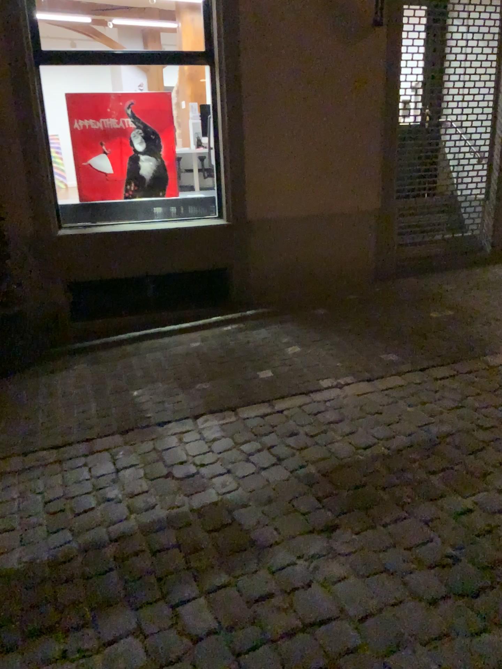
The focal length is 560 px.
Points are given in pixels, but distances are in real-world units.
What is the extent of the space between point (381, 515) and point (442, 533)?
0.25 meters

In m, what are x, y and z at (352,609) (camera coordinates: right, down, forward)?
(0.34, 0.92, 1.81)

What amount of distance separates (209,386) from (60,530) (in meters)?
1.51

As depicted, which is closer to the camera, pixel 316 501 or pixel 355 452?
pixel 316 501

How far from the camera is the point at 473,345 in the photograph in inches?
158

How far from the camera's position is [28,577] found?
213 centimetres

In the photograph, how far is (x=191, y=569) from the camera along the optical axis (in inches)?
81.3

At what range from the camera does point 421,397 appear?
3.34 metres

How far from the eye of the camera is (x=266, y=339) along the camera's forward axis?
4.42m

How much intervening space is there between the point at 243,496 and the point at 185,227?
3.04m

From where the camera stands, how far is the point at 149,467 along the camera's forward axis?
2842 mm

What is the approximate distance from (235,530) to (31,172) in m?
3.42

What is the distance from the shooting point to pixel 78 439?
3232 millimetres

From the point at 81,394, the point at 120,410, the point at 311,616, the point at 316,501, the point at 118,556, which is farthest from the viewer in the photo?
the point at 81,394

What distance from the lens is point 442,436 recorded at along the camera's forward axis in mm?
2850

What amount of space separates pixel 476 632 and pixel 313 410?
170 cm

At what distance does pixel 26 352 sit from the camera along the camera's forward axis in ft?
14.1

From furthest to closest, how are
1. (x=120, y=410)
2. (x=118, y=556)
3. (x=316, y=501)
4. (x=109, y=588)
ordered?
1. (x=120, y=410)
2. (x=316, y=501)
3. (x=118, y=556)
4. (x=109, y=588)

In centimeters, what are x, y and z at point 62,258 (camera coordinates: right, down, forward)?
(-158, -58, 469)

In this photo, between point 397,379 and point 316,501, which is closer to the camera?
point 316,501

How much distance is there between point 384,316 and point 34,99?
328 centimetres

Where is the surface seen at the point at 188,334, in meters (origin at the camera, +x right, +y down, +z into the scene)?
(-0.52, 0.06, 4.66)

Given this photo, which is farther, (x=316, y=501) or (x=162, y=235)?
(x=162, y=235)
